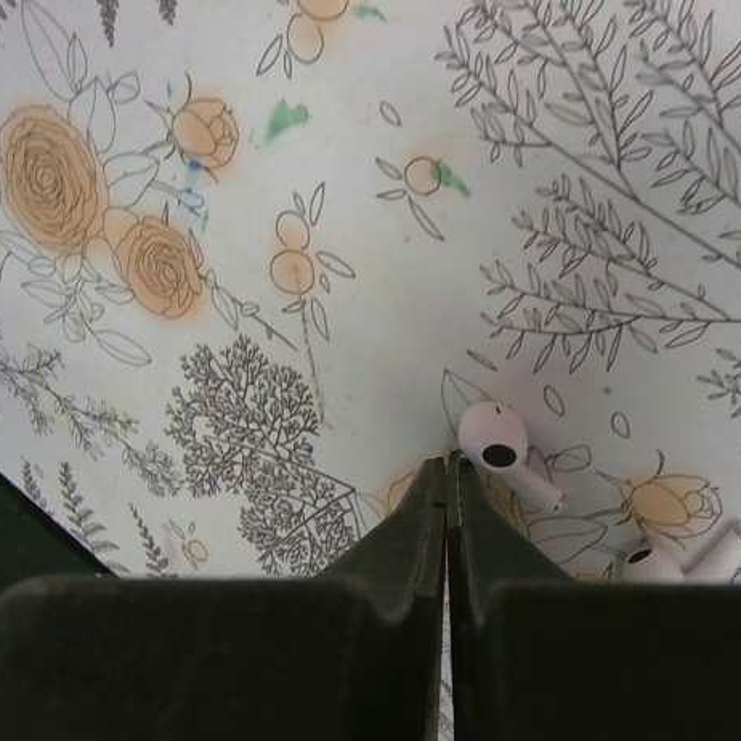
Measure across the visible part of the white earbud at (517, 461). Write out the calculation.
Physical span ≈ 3.2 cm
Edge pixels: (466, 410), (560, 504)
Span in the image = √((560 - 466)² + (504 - 410)²) = 133 px
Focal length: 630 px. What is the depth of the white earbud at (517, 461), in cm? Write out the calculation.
Distance from the camera = focal length · physical span / span in the image = 630 · 3.2 / 133 = 15.2 cm
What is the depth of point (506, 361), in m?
0.144
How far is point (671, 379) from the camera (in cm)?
13.2
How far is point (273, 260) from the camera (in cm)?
15.6
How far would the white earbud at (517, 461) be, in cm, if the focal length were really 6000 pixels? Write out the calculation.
Distance from the camera = focal length · physical span / span in the image = 6000 · 3.2 / 133 = 144.4 cm
